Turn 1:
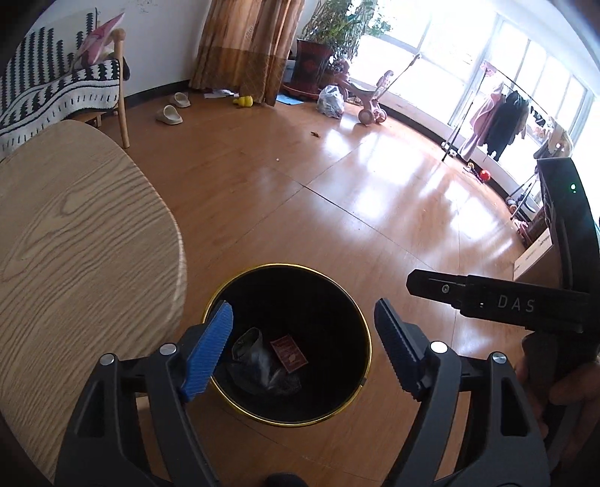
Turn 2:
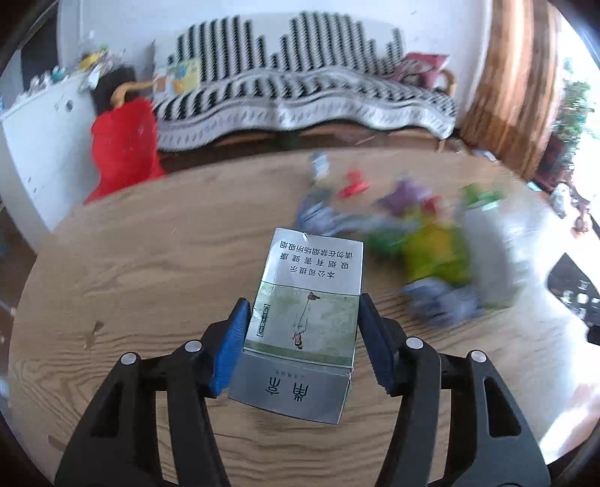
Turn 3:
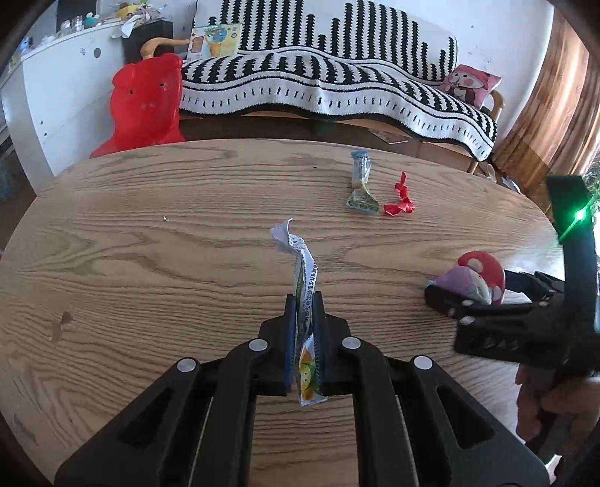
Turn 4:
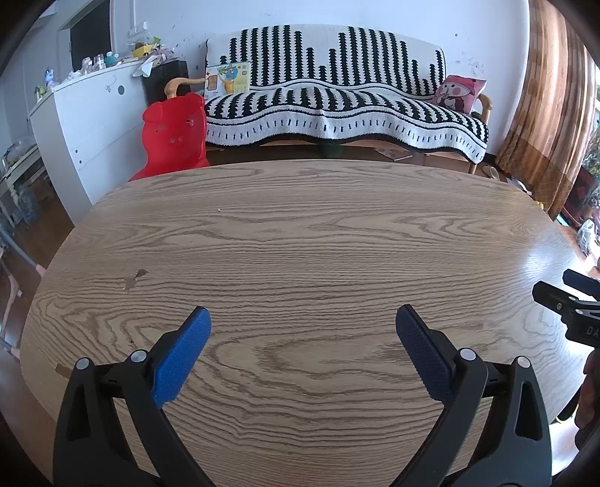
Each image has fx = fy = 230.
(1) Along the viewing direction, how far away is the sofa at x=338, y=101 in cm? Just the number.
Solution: 84.1
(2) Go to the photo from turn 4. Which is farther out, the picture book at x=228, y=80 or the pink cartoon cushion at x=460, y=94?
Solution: picture book
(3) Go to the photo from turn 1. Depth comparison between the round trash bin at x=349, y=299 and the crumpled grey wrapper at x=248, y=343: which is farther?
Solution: crumpled grey wrapper
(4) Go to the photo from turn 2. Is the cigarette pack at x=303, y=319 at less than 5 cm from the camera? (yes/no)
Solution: no
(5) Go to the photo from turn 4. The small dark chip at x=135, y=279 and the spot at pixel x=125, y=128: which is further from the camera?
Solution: spot at pixel x=125, y=128
